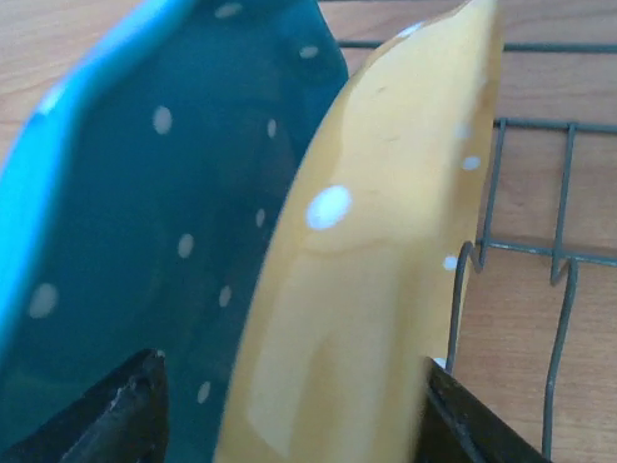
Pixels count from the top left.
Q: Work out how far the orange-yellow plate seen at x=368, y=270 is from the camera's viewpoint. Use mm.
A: about 78 mm
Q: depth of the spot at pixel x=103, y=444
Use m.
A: about 0.064 m
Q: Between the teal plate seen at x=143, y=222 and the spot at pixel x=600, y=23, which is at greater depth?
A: the spot at pixel x=600, y=23
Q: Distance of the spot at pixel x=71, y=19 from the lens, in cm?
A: about 36.6 cm
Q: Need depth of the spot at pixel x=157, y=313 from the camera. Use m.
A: about 0.127 m
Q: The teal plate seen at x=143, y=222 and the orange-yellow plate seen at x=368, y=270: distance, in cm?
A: about 6.0 cm
